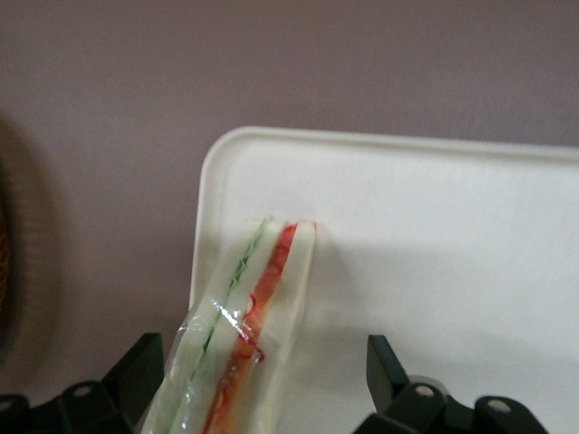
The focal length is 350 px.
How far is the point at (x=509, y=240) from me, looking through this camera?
7.4 inches.
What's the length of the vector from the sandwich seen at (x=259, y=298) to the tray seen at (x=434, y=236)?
4.2 inches.
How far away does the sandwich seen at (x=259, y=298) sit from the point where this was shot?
7.6 inches.
